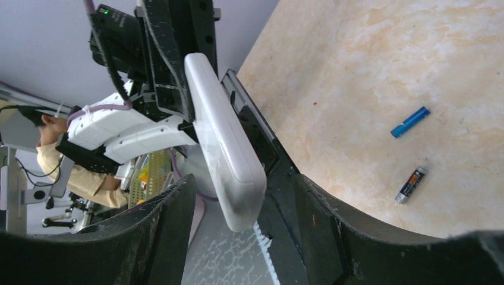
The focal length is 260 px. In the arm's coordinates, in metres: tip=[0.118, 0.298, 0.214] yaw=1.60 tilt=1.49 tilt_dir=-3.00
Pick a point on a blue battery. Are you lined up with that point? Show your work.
Blue battery: pixel (410, 121)
Where the gripper would land if lowered vertically: (245, 179)
Error right in the image ≈ 0.041 m
Error up in the image ≈ 0.106 m
Image right, in the arm's axes = (cos(yaw), sin(yaw)) = (cos(1.60), sin(1.60)) = (-0.029, 1.000)
Image up, in the arm's axes = (-sin(yaw), cos(yaw)) = (-1.000, -0.029)
Move = error right * image right + error up * image up = 0.041 * (-0.029, 1.000) + 0.106 * (-1.000, -0.029) = (-0.107, 0.038) m
Target = tip + move = (0.118, 0.298) + (-0.107, 0.038) = (0.011, 0.336) m
Length of the move = sqrt((-0.107)^2 + 0.038^2) = 0.114 m
Lined up (within 0.02 m)? 0.114 >= 0.02, so no
